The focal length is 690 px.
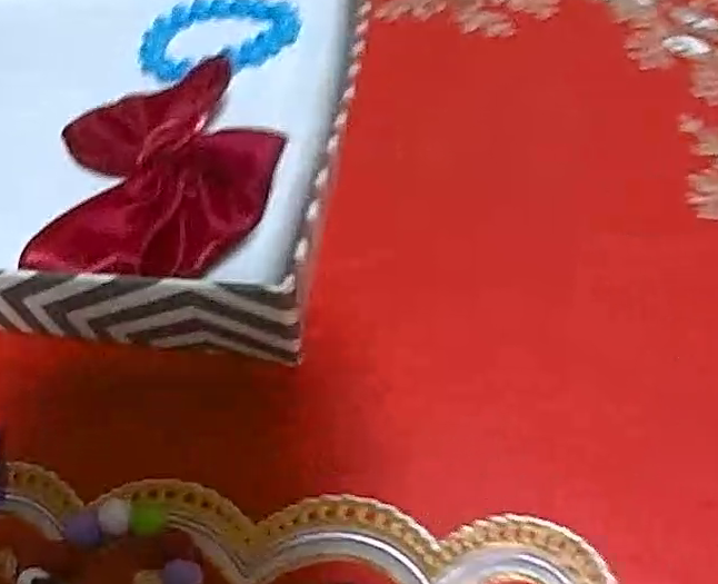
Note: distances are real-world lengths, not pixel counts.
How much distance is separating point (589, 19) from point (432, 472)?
233mm

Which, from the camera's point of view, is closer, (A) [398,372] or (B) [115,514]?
(B) [115,514]

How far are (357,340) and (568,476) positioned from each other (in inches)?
2.69

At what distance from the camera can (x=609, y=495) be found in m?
0.165

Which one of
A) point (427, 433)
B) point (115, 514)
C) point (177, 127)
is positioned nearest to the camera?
point (115, 514)

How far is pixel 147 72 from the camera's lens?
26.2cm

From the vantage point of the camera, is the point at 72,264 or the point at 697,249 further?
the point at 697,249

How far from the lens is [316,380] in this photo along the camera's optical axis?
0.182 meters

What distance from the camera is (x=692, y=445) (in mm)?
173

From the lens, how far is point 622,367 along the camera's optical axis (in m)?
0.186

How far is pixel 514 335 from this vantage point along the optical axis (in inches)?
7.54

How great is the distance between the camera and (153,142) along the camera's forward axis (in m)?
0.203

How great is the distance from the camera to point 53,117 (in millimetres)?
249

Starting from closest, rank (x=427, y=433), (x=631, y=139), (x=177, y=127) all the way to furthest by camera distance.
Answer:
(x=427, y=433), (x=177, y=127), (x=631, y=139)

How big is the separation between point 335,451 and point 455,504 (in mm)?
34

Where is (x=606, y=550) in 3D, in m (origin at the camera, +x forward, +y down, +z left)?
(0.156, 0.060, -0.066)

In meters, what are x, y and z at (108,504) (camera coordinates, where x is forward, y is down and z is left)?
(0.153, 0.052, 0.061)

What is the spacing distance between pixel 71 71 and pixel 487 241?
0.614ft

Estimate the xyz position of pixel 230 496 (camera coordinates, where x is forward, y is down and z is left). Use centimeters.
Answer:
(16.2, 5.1, 3.2)

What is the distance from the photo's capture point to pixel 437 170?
229 mm

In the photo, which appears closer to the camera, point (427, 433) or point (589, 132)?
point (427, 433)

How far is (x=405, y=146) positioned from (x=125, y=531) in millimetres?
156

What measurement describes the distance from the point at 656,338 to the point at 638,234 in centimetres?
4.0
